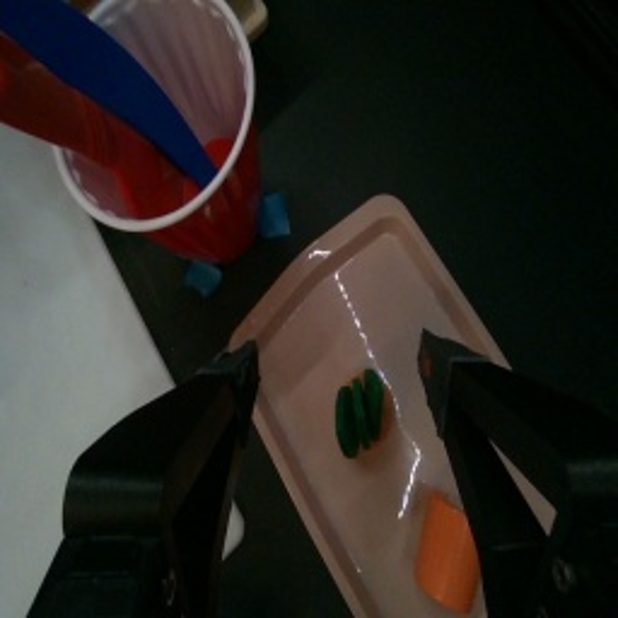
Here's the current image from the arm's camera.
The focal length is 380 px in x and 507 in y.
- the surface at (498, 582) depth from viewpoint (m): 0.097
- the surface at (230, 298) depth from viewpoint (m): 0.280
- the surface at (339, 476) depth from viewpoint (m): 0.258
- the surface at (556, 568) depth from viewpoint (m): 0.073
